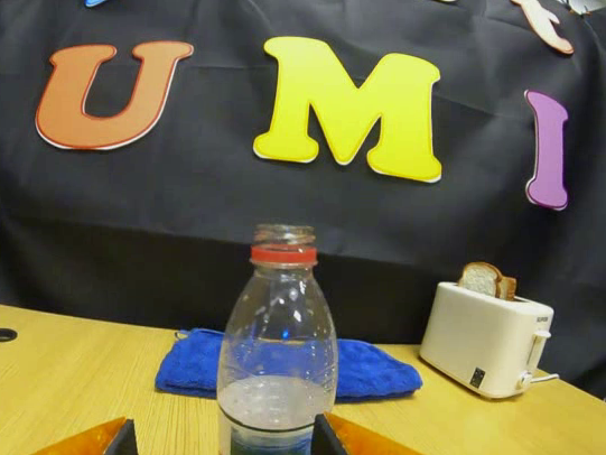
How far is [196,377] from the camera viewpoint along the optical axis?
0.342 m

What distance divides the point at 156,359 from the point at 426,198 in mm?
521

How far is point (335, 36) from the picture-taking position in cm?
61.2

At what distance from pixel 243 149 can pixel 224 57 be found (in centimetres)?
21.7

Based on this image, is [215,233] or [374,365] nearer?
[374,365]

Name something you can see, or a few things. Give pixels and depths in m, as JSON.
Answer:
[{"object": "bottle", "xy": [276, 384], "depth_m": 0.140}]

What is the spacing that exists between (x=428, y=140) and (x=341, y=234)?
263 millimetres

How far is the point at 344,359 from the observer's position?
438 millimetres

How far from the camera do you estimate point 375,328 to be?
23.88 inches

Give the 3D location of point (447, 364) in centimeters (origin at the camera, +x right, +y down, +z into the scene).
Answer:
(23.5, 22.7, 48.4)

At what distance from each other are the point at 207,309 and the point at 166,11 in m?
0.682

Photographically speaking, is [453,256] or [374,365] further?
[453,256]

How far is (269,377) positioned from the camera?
0.141 metres

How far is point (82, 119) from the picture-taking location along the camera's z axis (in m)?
0.514

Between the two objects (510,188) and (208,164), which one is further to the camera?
(510,188)

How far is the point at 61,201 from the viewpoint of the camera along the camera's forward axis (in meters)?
0.492

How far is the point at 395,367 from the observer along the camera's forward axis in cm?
42.5

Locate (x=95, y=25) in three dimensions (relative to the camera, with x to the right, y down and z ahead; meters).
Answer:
(-0.391, -0.511, 0.542)
